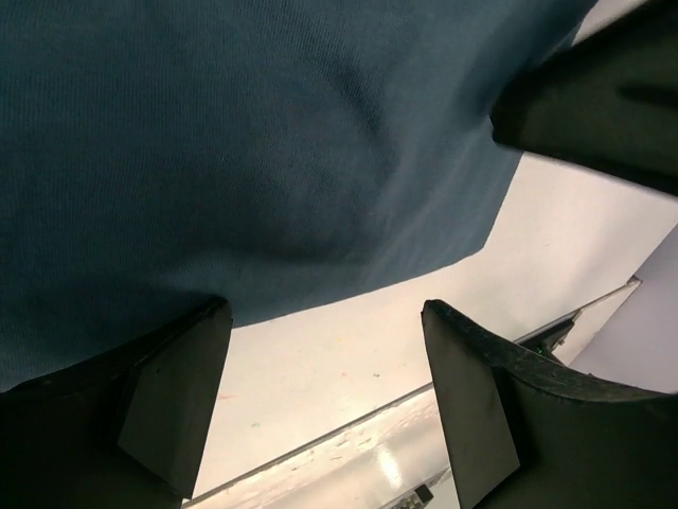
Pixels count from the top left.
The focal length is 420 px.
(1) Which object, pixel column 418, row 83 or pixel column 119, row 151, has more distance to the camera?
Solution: Pixel column 418, row 83.
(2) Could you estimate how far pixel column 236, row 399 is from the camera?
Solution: 24.7 cm.
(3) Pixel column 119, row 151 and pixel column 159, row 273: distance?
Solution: 3.7 cm.
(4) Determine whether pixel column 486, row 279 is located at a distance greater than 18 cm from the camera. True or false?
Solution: True.
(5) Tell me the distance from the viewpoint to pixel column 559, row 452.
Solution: 5.9 cm.
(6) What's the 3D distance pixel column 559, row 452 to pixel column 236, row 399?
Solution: 21.8 cm.
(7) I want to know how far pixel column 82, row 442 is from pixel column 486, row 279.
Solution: 31.6 cm.
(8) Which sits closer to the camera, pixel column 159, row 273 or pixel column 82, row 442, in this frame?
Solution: Pixel column 82, row 442.
